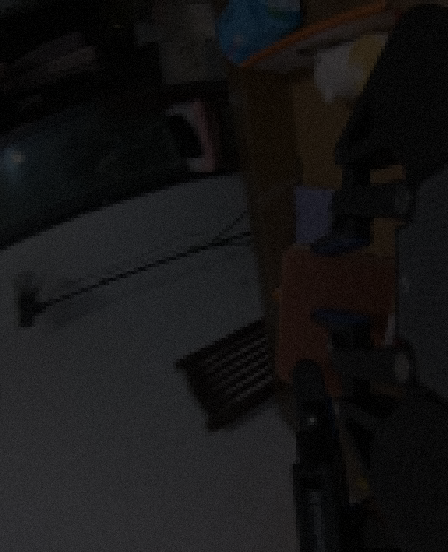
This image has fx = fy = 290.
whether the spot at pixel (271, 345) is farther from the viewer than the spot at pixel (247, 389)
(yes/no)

no

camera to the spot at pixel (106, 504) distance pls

62.4cm

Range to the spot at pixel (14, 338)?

155.0cm

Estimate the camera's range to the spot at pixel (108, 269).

168.1cm

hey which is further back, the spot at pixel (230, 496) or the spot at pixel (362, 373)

the spot at pixel (230, 496)

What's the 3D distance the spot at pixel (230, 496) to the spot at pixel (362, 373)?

81.6cm

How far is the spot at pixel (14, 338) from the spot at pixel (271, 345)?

180.4cm

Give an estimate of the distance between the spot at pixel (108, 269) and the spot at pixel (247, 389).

117.5cm

